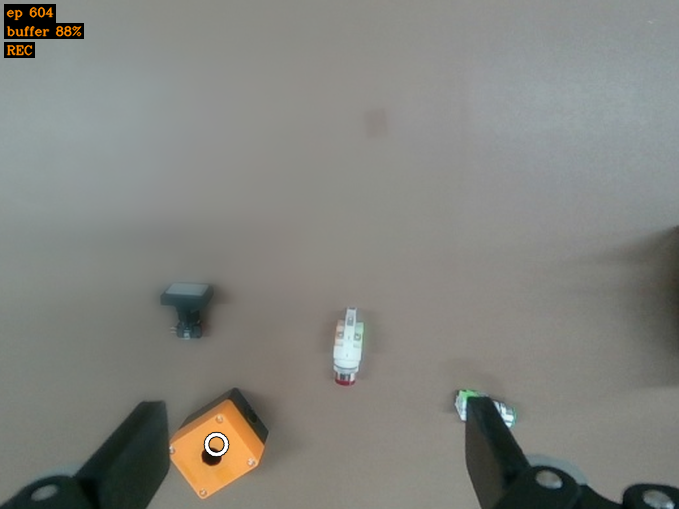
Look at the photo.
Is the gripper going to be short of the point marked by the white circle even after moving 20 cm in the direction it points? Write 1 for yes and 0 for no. 1
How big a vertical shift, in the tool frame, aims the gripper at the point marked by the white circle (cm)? 20.7 cm down
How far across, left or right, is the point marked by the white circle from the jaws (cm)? 13.3 cm to the left
